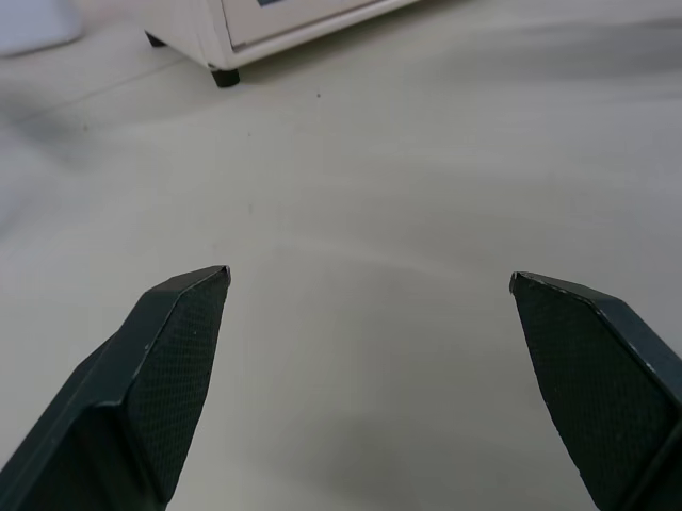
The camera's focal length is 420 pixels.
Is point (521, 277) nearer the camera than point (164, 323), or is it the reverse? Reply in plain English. The closer one is point (164, 323).
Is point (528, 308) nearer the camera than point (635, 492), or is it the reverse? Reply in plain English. The closer one is point (635, 492).
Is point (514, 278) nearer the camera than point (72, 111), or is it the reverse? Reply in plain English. The closer one is point (514, 278).
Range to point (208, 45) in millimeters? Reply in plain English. I'd say 277 mm.
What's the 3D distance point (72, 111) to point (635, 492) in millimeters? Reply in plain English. Roughly 402 mm in a straight line.
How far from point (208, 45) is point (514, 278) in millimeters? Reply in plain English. Estimated: 262 mm.
